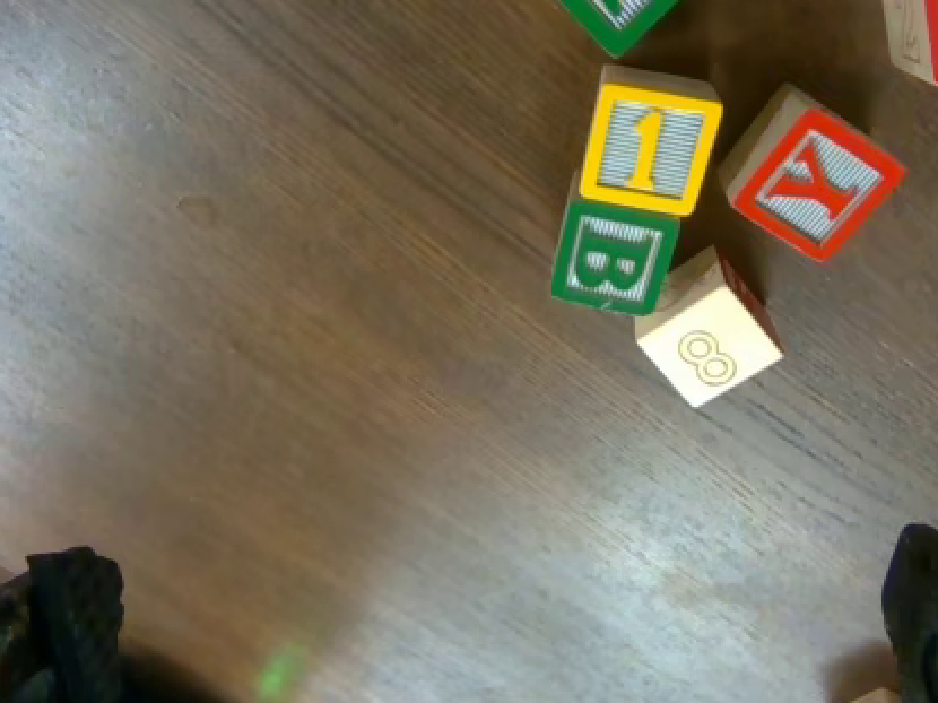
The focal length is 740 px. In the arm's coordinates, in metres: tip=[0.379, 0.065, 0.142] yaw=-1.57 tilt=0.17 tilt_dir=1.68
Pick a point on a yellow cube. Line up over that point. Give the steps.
Yellow cube: at (656, 109)
Where the gripper would land: (552, 250)
Gap right in the picture ≈ 0.024 m
Gap up in the picture ≈ 0.039 m
Picture right, in the arm's axes = (cos(yaw), sin(yaw)) = (cos(-1.57), sin(-1.57)) = (0.001, -1.000)
Picture up, in the arm's axes = (-sin(yaw), cos(yaw)) = (1.000, 0.001)
Move = gap right * picture right + gap up * picture up = 0.024 * (0.001, -1.000) + 0.039 * (1.000, 0.001) = (0.039, -0.024) m
Goal = tip + move = (0.379, 0.065) + (0.039, -0.024) = (0.418, 0.041) m
Length of the move = sqrt(0.039^2 + (-0.024)^2) = 0.046 m
Lined up already (within 0.02 m)? 0.046 >= 0.02, so no
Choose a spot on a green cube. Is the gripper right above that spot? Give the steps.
Green cube: at (618, 238)
Where the gripper would land: (552, 250)
Gap right in the picture ≈ 0.018 m
Gap up in the picture ≈ 0.005 m
Picture right, in the arm's axes = (cos(yaw), sin(yaw)) = (cos(-1.57), sin(-1.57)) = (0.001, -1.000)
Picture up, in the arm's axes = (-sin(yaw), cos(yaw)) = (1.000, 0.001)
Move = gap right * picture right + gap up * picture up = 0.018 * (0.001, -1.000) + 0.005 * (1.000, 0.001) = (0.005, -0.018) m
Goal = tip + move = (0.379, 0.065) + (0.005, -0.018) = (0.384, 0.047) m
Length of the move = sqrt(0.005^2 + (-0.018)^2) = 0.019 m
Lined up (within 0.02 m)? 0.019 < 0.02, so yes
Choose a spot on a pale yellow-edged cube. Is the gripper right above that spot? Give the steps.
Pale yellow-edged cube: at (708, 340)
Where the gripper would land: (552, 250)
Gap right in the picture ≈ 0.046 m
Gap up in the picture ≈ -0.024 m
Picture right, in the arm's axes = (cos(yaw), sin(yaw)) = (cos(-1.57), sin(-1.57)) = (0.001, -1.000)
Picture up, in the arm's axes = (-sin(yaw), cos(yaw)) = (1.000, 0.001)
Move = gap right * picture right + gap up * picture up = 0.046 * (0.001, -1.000) + (-0.024) * (1.000, 0.001) = (-0.024, -0.046) m
Goal = tip + move = (0.379, 0.065) + (-0.024, -0.046) = (0.355, 0.019) m
Length of the move = sqrt((-0.024)^2 + (-0.046)^2) = 0.052 m
Lined up (within 0.02 m)? 0.052 >= 0.02, so no
